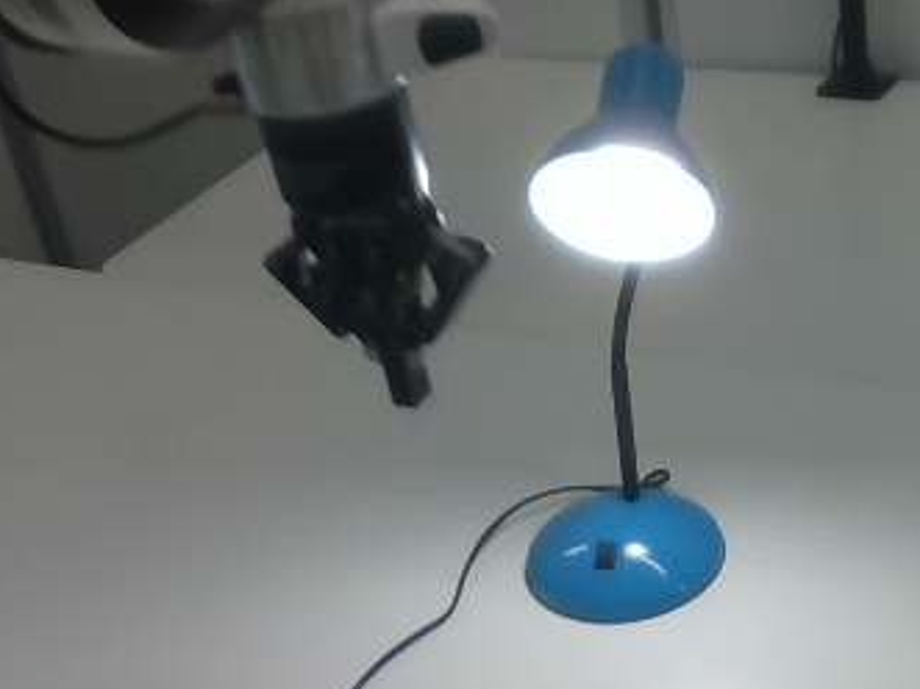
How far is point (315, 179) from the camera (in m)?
0.82
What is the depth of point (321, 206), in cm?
82.9
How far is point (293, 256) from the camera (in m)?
0.90
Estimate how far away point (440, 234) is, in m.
0.86
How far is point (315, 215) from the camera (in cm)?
83.3
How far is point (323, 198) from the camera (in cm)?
82.6
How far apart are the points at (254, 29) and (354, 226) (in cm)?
12.1
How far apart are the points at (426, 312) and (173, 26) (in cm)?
21.8
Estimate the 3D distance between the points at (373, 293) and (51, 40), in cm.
20.8
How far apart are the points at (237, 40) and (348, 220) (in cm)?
11.3
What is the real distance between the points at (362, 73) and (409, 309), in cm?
14.9
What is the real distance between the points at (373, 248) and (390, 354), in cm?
6.9
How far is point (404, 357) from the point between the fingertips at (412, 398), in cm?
3.2
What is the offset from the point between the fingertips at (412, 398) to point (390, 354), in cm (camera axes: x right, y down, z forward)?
-0.9, -2.3, -2.7
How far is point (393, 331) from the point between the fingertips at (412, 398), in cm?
5.2
